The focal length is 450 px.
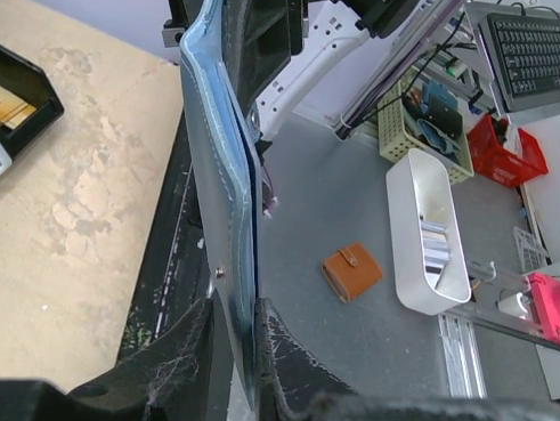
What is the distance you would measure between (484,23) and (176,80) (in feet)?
1.706

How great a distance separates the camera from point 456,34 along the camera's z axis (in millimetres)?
807

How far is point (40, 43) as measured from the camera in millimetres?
721

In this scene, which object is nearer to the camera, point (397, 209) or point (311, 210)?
point (311, 210)

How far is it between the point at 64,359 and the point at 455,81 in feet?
4.308

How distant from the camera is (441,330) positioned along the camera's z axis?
0.812m

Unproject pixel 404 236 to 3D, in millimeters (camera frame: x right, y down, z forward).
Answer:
(231, 50, 836)

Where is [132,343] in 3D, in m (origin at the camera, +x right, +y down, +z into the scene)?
(-0.184, 0.167, 0.538)

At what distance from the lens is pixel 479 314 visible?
0.858 meters

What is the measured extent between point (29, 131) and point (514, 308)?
94.8 cm

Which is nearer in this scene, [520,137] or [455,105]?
[455,105]

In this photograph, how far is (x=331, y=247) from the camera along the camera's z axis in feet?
2.576

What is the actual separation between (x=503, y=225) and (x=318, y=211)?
2357 millimetres

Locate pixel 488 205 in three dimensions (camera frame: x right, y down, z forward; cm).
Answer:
(129.8, -2.6, 281.6)

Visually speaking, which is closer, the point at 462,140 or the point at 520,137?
the point at 462,140

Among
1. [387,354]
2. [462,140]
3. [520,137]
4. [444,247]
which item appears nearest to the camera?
[387,354]

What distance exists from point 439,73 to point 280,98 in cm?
90.9

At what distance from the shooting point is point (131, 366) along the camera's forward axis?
85 millimetres

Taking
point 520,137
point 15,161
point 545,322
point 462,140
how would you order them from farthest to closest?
point 520,137 → point 462,140 → point 545,322 → point 15,161

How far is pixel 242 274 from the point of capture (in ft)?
0.404

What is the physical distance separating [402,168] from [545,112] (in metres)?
0.268

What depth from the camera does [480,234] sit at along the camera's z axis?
258.1cm

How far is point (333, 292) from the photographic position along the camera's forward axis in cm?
73.1
